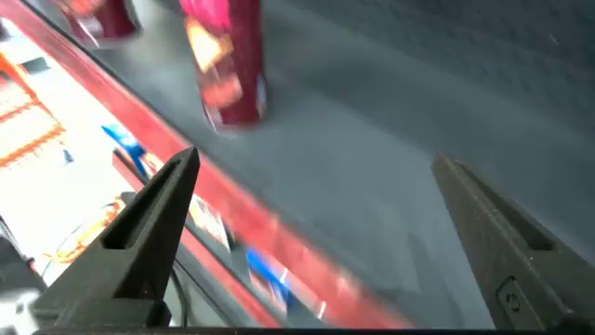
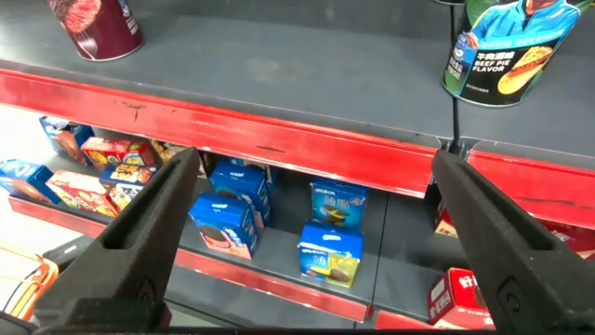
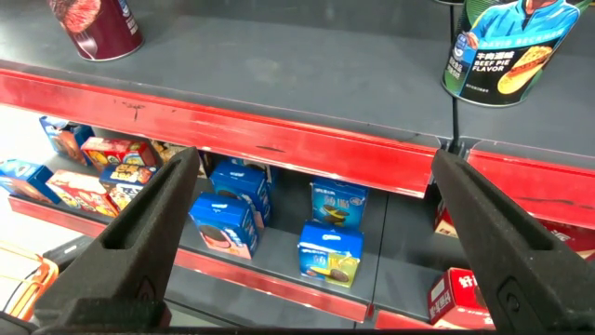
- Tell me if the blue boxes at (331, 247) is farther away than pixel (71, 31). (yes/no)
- Yes
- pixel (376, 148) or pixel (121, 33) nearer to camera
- Pixel (376, 148)
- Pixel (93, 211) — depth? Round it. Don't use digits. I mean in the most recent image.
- Sixty-eight centimetres
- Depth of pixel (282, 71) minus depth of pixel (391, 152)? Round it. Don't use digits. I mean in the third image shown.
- Six centimetres
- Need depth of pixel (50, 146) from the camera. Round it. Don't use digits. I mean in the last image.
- Eighty-four centimetres
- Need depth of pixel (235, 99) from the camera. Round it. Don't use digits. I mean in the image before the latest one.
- Twenty-six centimetres
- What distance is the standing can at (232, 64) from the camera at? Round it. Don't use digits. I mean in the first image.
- Twenty-five centimetres
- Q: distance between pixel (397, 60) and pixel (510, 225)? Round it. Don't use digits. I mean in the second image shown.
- Twenty-four centimetres
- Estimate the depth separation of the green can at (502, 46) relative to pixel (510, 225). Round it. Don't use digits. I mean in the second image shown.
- Twelve centimetres
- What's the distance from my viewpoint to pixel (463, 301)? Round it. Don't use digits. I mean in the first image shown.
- Twenty-two centimetres
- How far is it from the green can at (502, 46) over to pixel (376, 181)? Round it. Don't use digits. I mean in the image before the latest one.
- Thirteen centimetres
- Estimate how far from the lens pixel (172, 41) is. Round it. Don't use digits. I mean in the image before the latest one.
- Thirty-three centimetres
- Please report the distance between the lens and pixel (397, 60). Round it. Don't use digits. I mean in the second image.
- Twenty-nine centimetres
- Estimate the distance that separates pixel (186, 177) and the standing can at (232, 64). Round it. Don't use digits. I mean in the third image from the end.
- Seventeen centimetres
